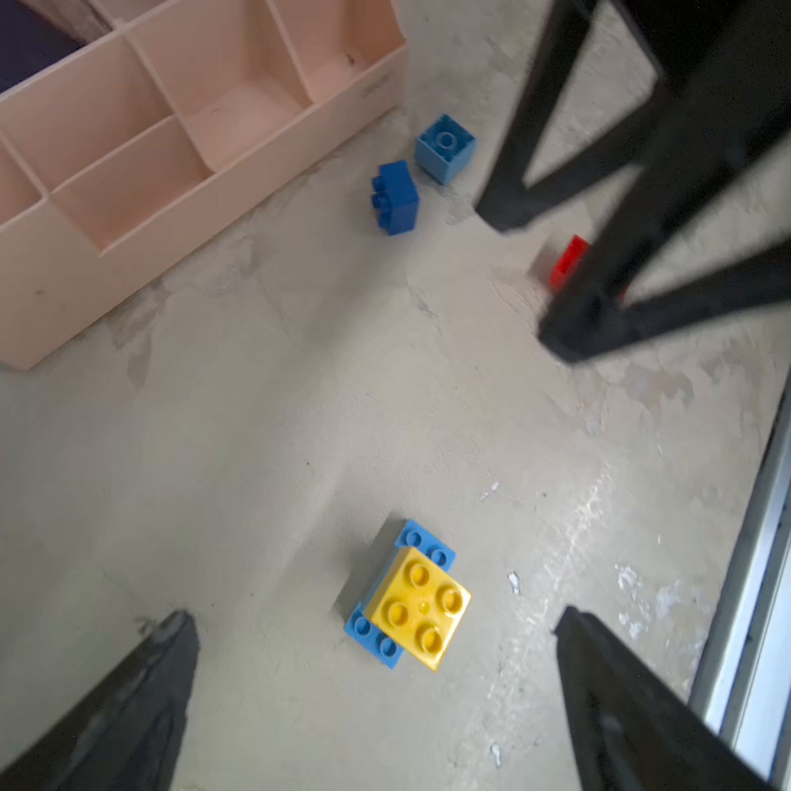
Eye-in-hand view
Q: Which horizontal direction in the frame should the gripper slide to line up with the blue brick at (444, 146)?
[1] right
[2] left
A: [1] right
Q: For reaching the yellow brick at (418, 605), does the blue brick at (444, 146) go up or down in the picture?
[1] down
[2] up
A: [1] down
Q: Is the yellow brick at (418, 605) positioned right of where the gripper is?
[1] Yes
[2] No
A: [1] Yes
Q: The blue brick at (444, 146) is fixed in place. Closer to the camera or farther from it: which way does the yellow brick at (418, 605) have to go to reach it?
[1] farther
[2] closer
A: [1] farther
